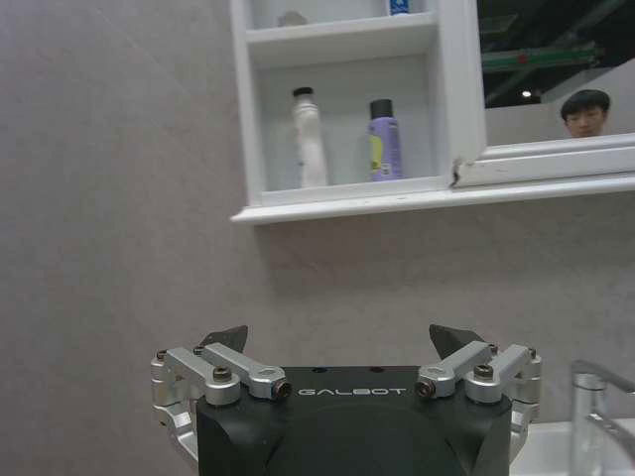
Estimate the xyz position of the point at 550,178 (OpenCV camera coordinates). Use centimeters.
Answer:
(30.5, -8.7, 51.0)

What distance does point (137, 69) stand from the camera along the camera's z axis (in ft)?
2.09

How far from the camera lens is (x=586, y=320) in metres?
0.63

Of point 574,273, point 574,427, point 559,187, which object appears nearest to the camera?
point 559,187

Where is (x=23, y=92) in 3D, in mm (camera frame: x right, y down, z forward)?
(-496, -255, 647)

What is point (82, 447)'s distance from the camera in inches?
26.31

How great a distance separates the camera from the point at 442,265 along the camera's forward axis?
2.069 ft

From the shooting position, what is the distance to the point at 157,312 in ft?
2.14

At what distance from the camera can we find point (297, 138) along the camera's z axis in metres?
0.56

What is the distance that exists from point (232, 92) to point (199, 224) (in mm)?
223

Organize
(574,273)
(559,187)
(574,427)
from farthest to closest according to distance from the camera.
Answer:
(574,273) > (574,427) > (559,187)

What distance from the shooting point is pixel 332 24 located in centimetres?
53.2

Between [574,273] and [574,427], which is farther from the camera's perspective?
[574,273]

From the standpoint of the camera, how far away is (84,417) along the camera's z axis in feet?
2.19

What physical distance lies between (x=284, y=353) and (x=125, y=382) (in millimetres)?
278

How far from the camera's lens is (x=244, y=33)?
0.53 meters

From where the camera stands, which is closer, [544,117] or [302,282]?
[544,117]

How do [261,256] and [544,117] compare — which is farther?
[261,256]

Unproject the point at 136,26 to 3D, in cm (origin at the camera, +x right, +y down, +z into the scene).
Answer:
(-30.0, -35.9, 63.4)

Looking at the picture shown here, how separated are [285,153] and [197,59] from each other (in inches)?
8.37

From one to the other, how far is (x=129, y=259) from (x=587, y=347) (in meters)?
0.77

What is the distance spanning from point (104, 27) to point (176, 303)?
0.47m

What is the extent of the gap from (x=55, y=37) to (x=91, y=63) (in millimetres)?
76
